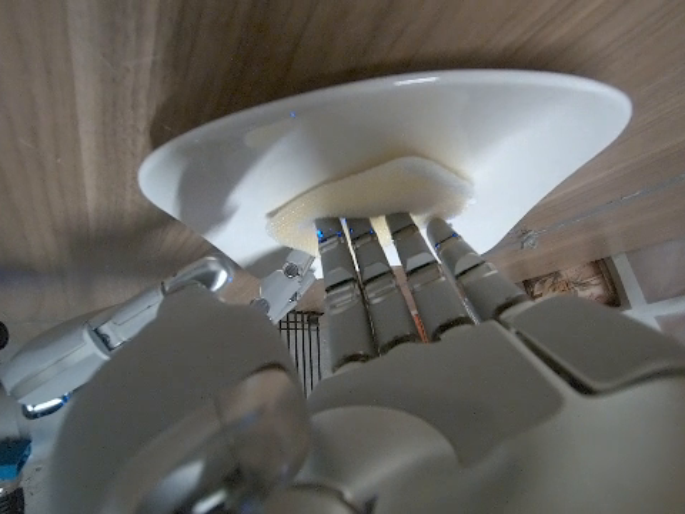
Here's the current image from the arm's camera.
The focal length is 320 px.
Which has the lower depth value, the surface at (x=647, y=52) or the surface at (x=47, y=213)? the surface at (x=647, y=52)
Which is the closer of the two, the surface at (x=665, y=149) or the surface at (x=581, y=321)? the surface at (x=581, y=321)
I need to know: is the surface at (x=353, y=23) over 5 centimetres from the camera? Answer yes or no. yes
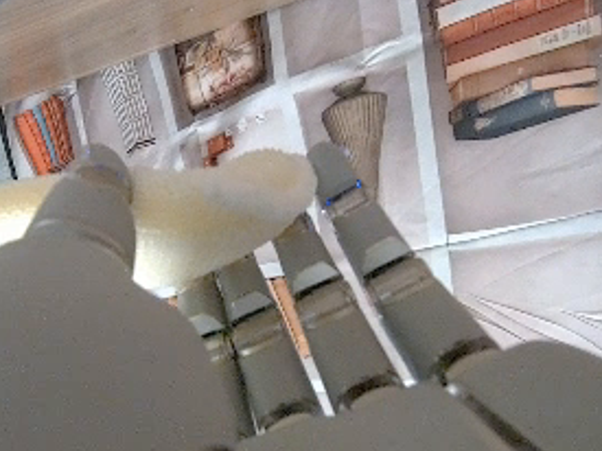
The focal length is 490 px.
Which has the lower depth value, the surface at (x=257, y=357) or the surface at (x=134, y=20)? the surface at (x=257, y=357)
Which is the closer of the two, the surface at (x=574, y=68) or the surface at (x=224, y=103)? the surface at (x=574, y=68)
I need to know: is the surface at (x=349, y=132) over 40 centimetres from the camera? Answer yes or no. yes
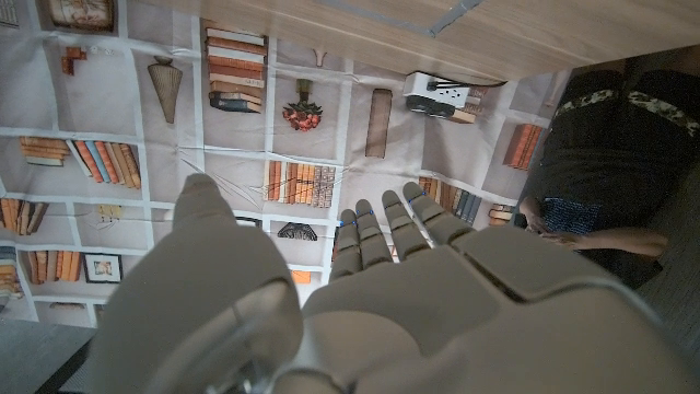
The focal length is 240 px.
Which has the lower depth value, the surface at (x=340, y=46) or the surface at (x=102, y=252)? the surface at (x=340, y=46)
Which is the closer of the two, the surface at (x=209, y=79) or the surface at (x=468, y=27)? the surface at (x=468, y=27)
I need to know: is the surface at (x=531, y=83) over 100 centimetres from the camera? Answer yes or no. no
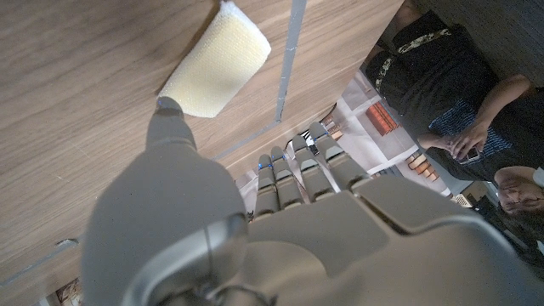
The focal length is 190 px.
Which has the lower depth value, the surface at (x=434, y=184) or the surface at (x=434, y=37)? the surface at (x=434, y=184)
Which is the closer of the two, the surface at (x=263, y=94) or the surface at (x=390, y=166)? the surface at (x=263, y=94)
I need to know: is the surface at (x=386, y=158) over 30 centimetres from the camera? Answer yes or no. yes
